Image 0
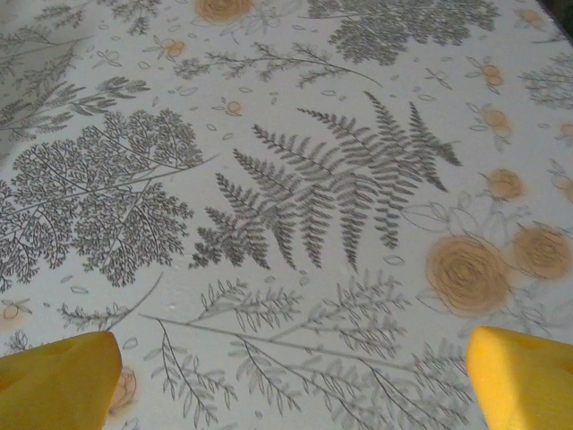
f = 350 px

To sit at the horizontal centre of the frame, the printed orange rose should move left.
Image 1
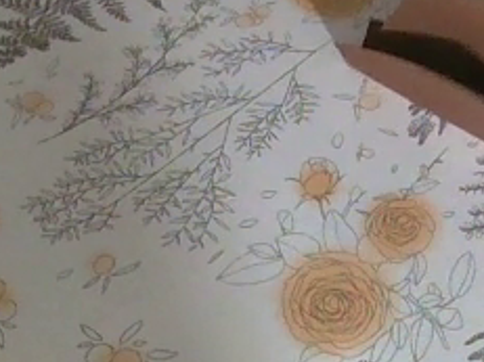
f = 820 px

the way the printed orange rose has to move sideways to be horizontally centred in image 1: left.
